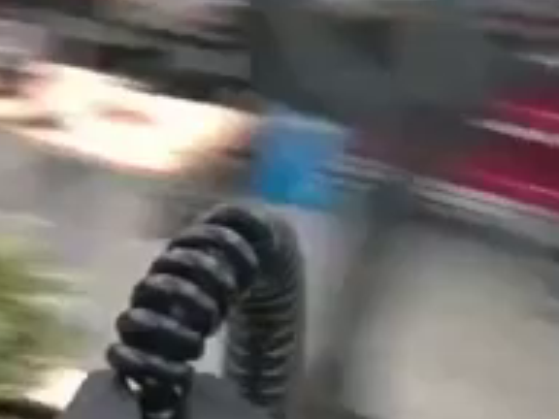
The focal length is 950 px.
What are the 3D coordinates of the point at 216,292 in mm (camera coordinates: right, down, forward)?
(-7, 9, 105)

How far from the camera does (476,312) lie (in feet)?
13.39

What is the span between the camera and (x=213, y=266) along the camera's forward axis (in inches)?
4.17

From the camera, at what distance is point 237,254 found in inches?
4.28

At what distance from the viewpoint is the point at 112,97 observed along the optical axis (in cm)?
247.9

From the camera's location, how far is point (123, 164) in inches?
78.75

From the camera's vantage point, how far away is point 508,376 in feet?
11.70

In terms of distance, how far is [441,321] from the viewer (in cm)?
390.5

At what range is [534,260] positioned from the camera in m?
4.59

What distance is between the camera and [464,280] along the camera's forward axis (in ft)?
14.57
